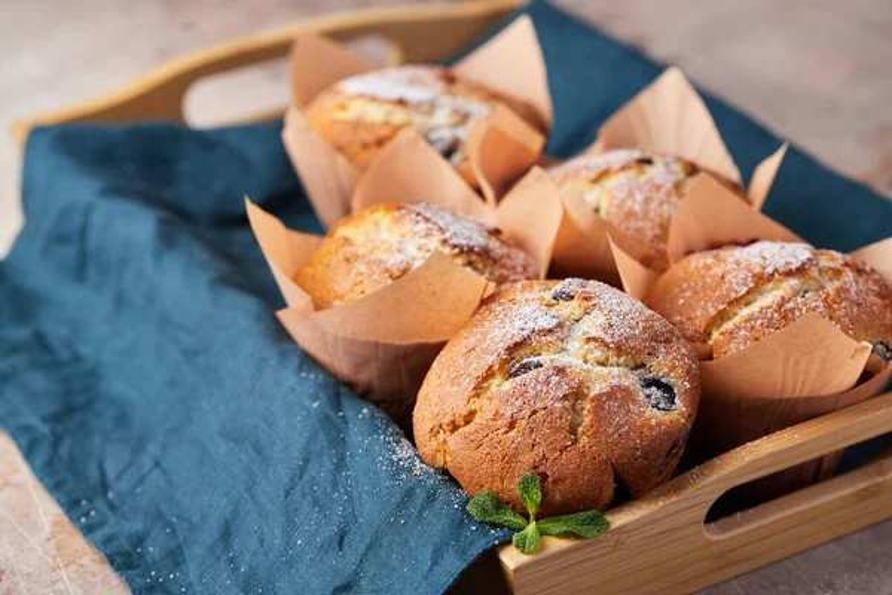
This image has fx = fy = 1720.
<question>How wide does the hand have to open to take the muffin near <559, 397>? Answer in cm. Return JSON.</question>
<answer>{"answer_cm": 7.6}</answer>
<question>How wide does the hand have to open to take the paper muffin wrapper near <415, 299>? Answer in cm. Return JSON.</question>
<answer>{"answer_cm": 8.9}</answer>
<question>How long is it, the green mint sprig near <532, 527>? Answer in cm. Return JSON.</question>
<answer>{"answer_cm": 3.6}</answer>
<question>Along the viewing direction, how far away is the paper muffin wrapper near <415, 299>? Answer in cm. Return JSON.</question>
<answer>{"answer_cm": 50.0}</answer>
